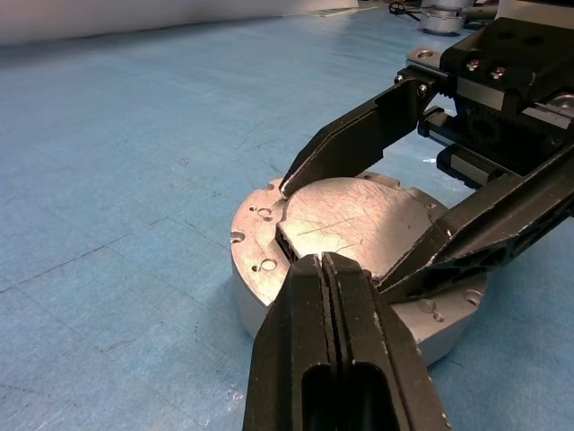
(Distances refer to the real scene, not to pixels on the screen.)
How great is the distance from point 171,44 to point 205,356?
51.1 centimetres

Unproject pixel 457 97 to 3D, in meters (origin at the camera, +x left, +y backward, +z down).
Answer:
(-0.067, -0.140, -0.048)

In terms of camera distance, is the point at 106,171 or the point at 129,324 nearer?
the point at 129,324

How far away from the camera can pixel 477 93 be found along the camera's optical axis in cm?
13.0

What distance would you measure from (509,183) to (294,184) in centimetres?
7.6

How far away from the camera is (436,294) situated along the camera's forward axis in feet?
0.375

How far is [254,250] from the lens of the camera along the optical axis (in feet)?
0.398

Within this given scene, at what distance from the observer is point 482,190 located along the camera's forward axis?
0.103m

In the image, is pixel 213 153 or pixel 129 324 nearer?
pixel 129 324

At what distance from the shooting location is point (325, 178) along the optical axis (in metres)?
0.151

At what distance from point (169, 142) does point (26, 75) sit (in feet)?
0.735

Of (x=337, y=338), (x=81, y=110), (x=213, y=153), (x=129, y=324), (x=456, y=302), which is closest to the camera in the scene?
(x=337, y=338)

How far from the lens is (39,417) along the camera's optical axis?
0.109 m

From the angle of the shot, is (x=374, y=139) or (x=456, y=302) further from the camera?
(x=374, y=139)

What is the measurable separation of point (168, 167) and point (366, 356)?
0.206m

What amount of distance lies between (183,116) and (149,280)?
0.191 meters

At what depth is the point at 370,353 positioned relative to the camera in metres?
0.061

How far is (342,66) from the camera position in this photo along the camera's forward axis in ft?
1.592

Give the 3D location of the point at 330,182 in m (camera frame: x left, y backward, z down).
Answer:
(-0.017, -0.146, -0.015)

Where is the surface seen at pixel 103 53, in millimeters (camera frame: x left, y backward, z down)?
(237, -449, -211)

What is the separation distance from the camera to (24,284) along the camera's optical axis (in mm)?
149

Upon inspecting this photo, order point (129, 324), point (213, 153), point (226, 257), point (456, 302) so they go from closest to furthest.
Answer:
point (456, 302), point (129, 324), point (226, 257), point (213, 153)

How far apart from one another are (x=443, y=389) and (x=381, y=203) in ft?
0.227
